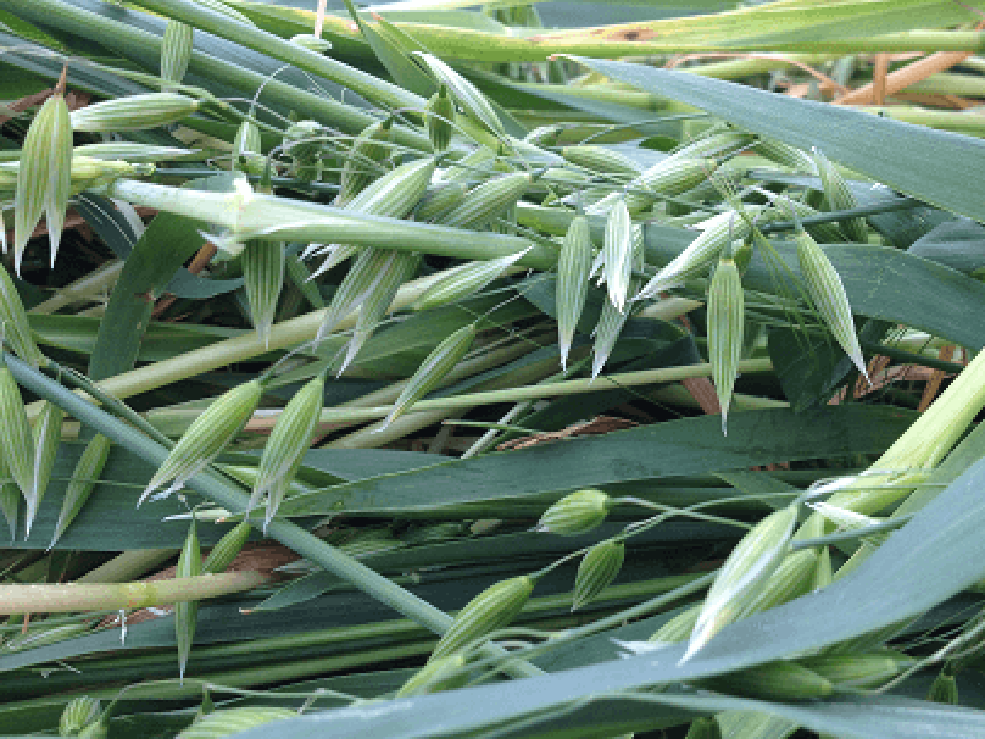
Q1. Grasp planning: width of the striped seed husk located at [45, 176]? (Unit: cm)
A1. 0.7 centimeters

Q2. Quick question, how long is the striped seed husk located at [45, 176]? (Unit: cm)
A2. 2.4 centimeters

Q3. What's the camera depth reading for the drooping seed head located at [288, 447]?
[A] 17.6 centimeters [B] 5.4 centimeters [C] 31.8 centimeters [D] 9.7 centimeters
A3. A

Q4. How wide is the drooping seed head located at [288, 447] where the fingers would close on it? (Unit: cm)
A4. 0.5 centimeters

Q5. how far is the drooping seed head located at [288, 447] from the striped seed husk located at [45, 176] in real life
[A] 43.4 centimeters [B] 20.8 centimeters [C] 4.8 centimeters [D] 10.0 centimeters
A5. C

Q6. Depth estimate for the striped seed husk located at [45, 176], please.
[A] 65.7 centimeters [B] 8.4 centimeters [C] 16.7 centimeters [D] 33.1 centimeters
A6. C

